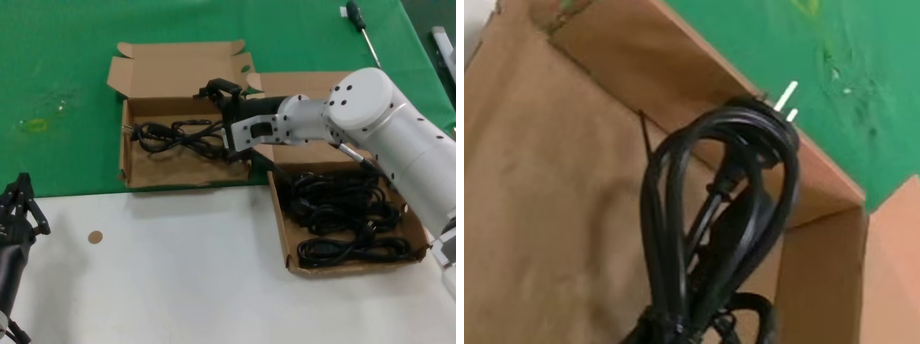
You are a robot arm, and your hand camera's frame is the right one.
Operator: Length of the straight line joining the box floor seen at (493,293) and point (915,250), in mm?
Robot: 258 mm.
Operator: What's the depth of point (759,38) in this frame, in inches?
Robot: 16.5 in.
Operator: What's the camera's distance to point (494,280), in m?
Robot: 0.236 m.
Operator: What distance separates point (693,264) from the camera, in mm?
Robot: 242 mm.
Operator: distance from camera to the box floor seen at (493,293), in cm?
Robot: 23.4 cm.
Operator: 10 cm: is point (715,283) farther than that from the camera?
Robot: Yep.
